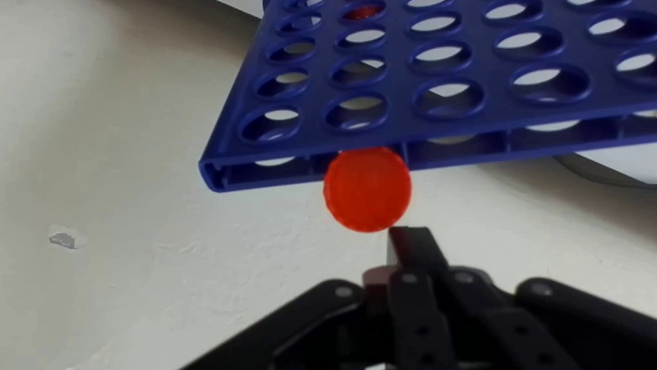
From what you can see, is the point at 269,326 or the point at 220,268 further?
the point at 220,268

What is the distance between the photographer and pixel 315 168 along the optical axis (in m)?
0.18

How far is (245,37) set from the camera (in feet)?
1.53

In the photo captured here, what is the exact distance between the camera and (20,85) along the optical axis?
1.041ft

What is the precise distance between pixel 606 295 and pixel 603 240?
0.08 m

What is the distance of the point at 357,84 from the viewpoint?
195mm

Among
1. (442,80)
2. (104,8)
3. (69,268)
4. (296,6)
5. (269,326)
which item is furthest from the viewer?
(104,8)

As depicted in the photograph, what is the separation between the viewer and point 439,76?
0.610 feet

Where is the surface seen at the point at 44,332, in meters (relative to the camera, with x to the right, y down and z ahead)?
(-0.138, 0.072, 0.227)

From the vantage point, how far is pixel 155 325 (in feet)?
0.82

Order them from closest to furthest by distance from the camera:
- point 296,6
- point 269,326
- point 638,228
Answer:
point 269,326 < point 296,6 < point 638,228

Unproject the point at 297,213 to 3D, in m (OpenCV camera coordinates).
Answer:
(-0.023, 0.021, 0.348)

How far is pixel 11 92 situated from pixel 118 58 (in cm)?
8.6

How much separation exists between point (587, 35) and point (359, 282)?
8.11 inches

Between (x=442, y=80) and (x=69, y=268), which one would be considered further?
(x=69, y=268)

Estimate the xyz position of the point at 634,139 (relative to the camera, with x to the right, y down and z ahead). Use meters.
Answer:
(0.100, -0.015, 0.154)

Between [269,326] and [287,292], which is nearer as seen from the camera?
[269,326]

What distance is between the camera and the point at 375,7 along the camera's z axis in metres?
0.26

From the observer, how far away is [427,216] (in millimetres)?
424

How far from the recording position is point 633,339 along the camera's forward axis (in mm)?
100

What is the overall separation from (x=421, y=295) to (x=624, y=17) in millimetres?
155

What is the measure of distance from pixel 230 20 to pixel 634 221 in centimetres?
52.5

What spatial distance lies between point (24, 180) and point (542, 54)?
0.915 feet
